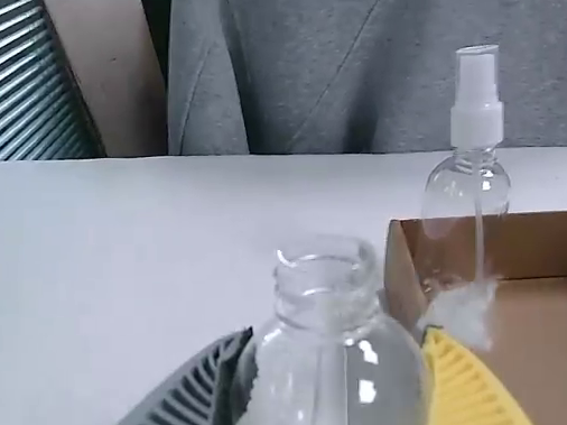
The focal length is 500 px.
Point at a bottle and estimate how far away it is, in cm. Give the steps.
Position in the image: (331, 388)
Edges: (235, 375), (426, 375)
Apparent size = 426 - 235 = 191 px
Physical size: about 4.1 cm
Depth = focal length * physical size / apparent size = 500 * 4.1 / 191 = 10.7 cm
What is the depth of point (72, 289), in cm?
32.7
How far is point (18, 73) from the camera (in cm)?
82.1
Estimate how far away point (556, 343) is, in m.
0.281
